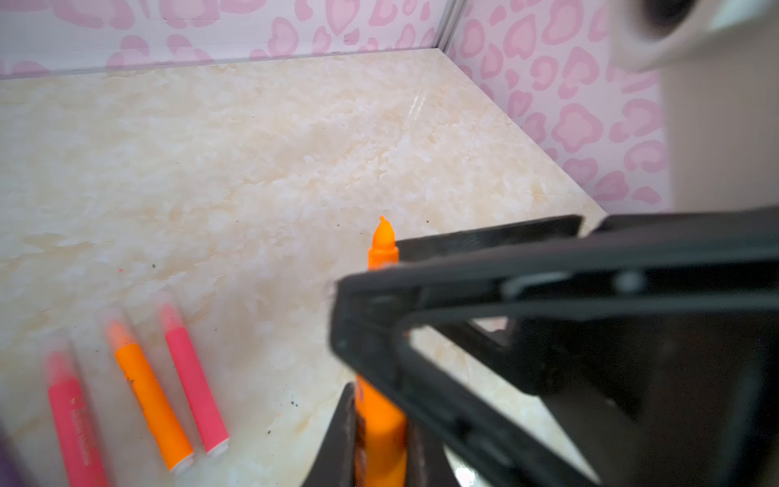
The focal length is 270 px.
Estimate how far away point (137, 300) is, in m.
0.240
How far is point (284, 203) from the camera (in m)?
0.330
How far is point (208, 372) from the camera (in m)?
0.229
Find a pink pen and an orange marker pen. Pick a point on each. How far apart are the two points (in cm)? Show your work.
Pink pen: pixel (201, 401), depth ≈ 21.1 cm
Orange marker pen: pixel (379, 450), depth ≈ 6.6 cm
Gap across the image ≈ 15.3 cm
Depth gap = 21.1 - 6.6 = 14.5 cm
Distance = √(gap across the image² + depth gap²) = √(15.3² + 14.5²) = 21.1 cm
